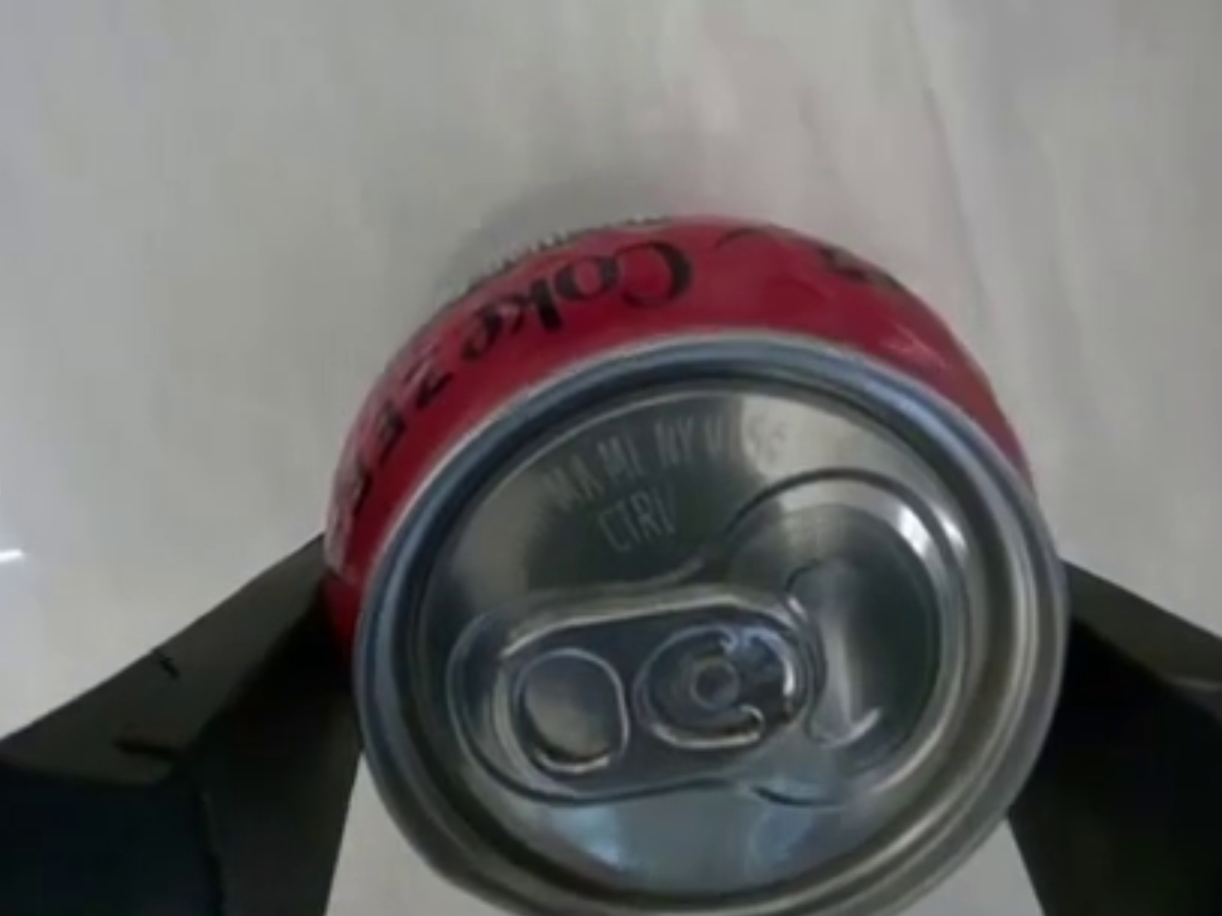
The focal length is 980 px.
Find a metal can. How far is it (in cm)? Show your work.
Location: (701, 581)
Edges: (356, 676), (1035, 506)
Size in pixels = sqrt((1035 - 356)^2 + (676 - 506)^2) = 700 px
True size ≈ 5.5 cm
Depth = focal length * true size / size in pixels = 980 * 5.5 / 700 = 7.7 cm
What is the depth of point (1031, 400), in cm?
19.2
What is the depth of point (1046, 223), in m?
0.184
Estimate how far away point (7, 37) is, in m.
0.193
